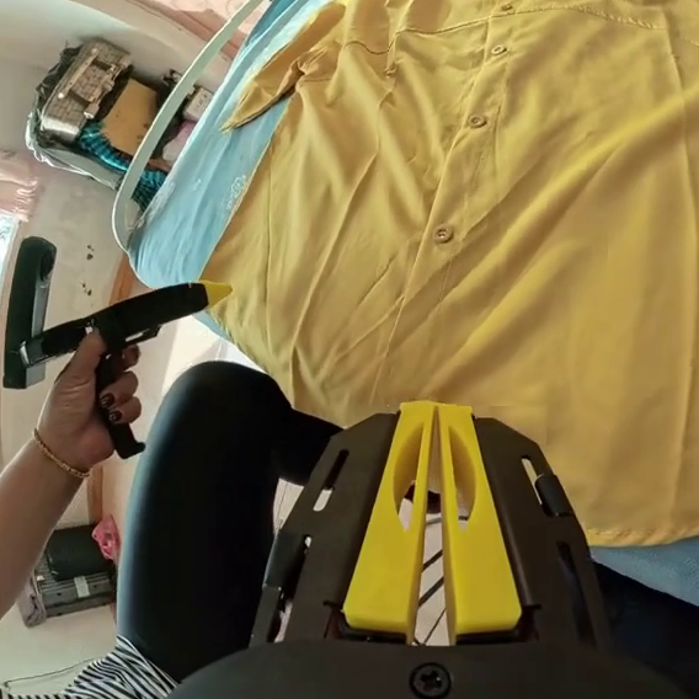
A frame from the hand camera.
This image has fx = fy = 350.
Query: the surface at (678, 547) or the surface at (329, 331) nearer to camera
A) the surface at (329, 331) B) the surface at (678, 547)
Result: B)
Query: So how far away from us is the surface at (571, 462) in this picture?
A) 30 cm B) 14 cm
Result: B)
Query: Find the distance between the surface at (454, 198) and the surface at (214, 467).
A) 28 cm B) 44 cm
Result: A)
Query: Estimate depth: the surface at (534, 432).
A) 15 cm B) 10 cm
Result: A)
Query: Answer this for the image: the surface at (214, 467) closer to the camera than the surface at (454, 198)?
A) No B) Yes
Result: A)
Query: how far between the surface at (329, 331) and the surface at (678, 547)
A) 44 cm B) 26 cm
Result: B)
